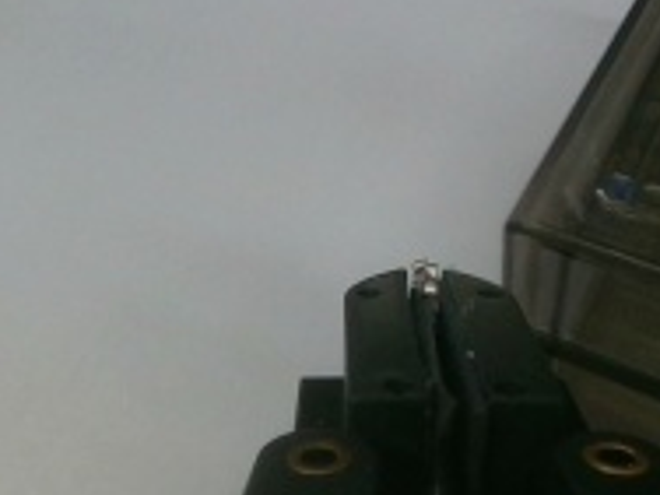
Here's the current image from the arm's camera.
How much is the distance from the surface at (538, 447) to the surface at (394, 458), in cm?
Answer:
1.5 cm.
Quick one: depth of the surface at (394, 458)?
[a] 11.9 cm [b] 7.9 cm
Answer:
b
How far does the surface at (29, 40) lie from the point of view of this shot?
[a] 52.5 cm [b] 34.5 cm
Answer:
b
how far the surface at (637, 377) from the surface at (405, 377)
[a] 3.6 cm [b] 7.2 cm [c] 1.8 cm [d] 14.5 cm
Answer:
b
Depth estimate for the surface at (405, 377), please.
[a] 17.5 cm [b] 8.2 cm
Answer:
b
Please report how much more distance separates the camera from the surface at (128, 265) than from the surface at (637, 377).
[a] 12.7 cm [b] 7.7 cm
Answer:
a
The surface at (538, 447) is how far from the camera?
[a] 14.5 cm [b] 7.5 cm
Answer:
b
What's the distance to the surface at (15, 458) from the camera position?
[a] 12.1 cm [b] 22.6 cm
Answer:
b
